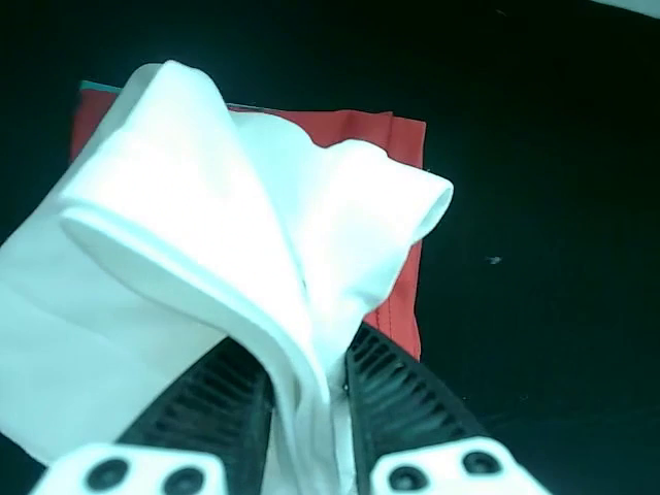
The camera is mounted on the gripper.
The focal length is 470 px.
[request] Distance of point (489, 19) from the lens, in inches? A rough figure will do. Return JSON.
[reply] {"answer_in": 13}
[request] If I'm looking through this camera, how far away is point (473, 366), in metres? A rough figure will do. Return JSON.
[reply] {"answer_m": 0.30}
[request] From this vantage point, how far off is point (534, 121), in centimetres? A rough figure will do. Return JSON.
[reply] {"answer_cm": 33}
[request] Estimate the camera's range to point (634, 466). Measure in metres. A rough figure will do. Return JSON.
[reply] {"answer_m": 0.32}
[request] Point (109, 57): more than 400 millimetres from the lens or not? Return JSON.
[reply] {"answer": false}
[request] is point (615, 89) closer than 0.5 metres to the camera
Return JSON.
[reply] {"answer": true}
